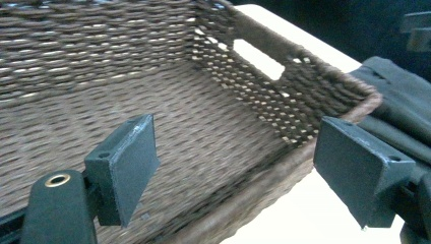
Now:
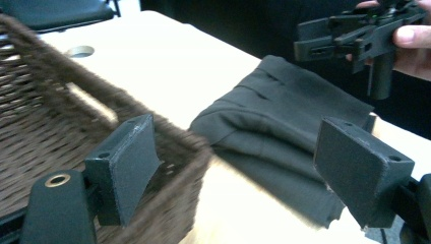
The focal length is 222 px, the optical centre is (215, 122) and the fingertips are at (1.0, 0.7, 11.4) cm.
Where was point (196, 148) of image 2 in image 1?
[368, 93]
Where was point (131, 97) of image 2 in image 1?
[310, 52]
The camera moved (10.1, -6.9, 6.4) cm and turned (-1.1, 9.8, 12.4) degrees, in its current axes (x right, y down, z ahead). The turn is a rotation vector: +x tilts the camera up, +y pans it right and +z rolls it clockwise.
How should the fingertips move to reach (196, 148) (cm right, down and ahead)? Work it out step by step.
Match in image 1: (368, 93)
Lens distortion: small
With the camera's turn undone = (368, 93) rotated by (1.1, -9.8, -12.4) degrees = (309, 66)
Shift in x = 309 - 196 = 113 px
Pixels from centre = 309 - 215 = 94 px
Depth = (focal length * move right - pixels from centre * move ahead) / shift = (222 * 10.1 - 94 * 6.4) / 113 = (2242.2 - 601.6) / 113 = 1640.6 / 113 = 14.5 cm
Right of the camera = (x - centre x) * depth / focal length = (196 - 215) * 14.5 / 222 = -1.2 cm
Down from the camera = (y - centre y) * depth / focal length = (148 - 122) * 14.5 / 222 = 1.7 cm
From the fingertips = (right, down, depth) - fingertips = (-1.2, 1.7, 14.5) - (1.0, 0.7, 11.4) = (-2.2, 1.0, 3.1) cm
Between the fingers? no
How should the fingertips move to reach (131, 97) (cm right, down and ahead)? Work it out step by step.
Match in image 1: (310, 52)
Lens distortion: small
With the camera's turn undone = (310, 52) rotated by (1.1, -9.8, -12.4) degrees = (252, 37)
Shift in x = 252 - 131 = 121 px
Pixels from centre = 252 - 215 = 37 px
Depth = (focal length * move right - pixels from centre * move ahead) / shift = (222 * 10.1 - 37 * 6.4) / 121 = (2242.2 - 236.8) / 121 = 2005.4 / 121 = 16.6 cm
Right of the camera = (x - centre x) * depth / focal length = (131 - 215) * 16.6 / 222 = -6.3 cm
Down from the camera = (y - centre y) * depth / focal length = (97 - 122) * 16.6 / 222 = -1.9 cm
From the fingertips = (right, down, depth) - fingertips = (-6.3, -1.9, 16.6) - (1.0, 0.7, 11.4) = (-7.3, -2.6, 5.2) cm
Between the fingers? no
